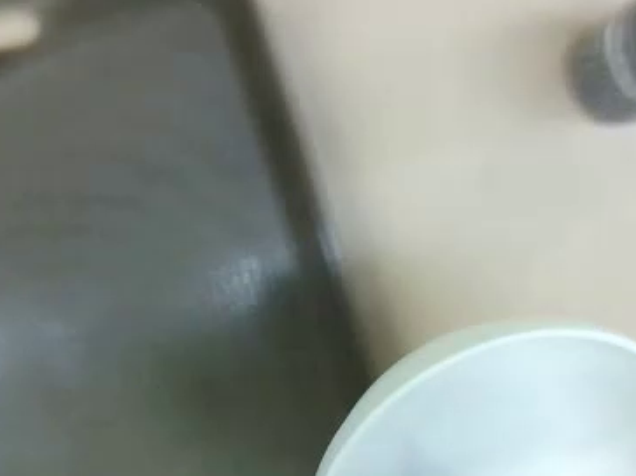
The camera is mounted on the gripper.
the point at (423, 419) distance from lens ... 15.9 centimeters.
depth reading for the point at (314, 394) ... 29.4 centimeters.
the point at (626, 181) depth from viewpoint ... 31.7 centimeters.
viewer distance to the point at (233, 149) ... 28.2 centimeters.
